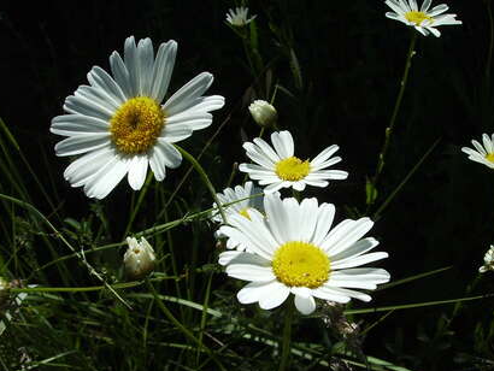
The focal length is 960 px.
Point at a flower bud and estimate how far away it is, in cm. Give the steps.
Pixel: (139, 258)
Edges: (137, 278), (142, 236)
Size in pixels = √((142 − 137)² + (278 − 236)²) = 42 px
Real size ≈ 1.1 cm
Distance from the camera = focal length × real size ÷ size in pixels = 960 × 1.1 ÷ 42 = 25.1 cm
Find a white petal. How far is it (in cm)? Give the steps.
Pixel: (359, 277)
Edges: (329, 278), (389, 276)
Size in pixels = √((389 − 329)² + (278 − 276)²) = 60 px
Real size ≈ 1.6 cm
Distance from the camera = focal length × real size ÷ size in pixels = 960 × 1.6 ÷ 60 = 25.6 cm
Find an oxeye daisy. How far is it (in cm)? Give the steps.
Pixel: (130, 119)
Edges: (65, 176), (207, 72)
Size in pixels = √((207 − 65)² + (176 − 72)²) = 176 px
Real size ≈ 5.1 cm
Distance from the camera = focal length × real size ÷ size in pixels = 960 × 5.1 ÷ 176 = 27.8 cm
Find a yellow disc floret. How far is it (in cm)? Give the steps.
Pixel: (136, 125)
Edges: (121, 151), (152, 99)
Size in pixels = √((152 − 121)² + (151 − 99)²) = 61 px
Real size ≈ 1.7 cm
Distance from the camera = focal length × real size ÷ size in pixels = 960 × 1.7 ÷ 61 = 26.8 cm
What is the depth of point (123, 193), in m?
0.396
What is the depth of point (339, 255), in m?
0.264
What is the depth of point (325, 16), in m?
0.385
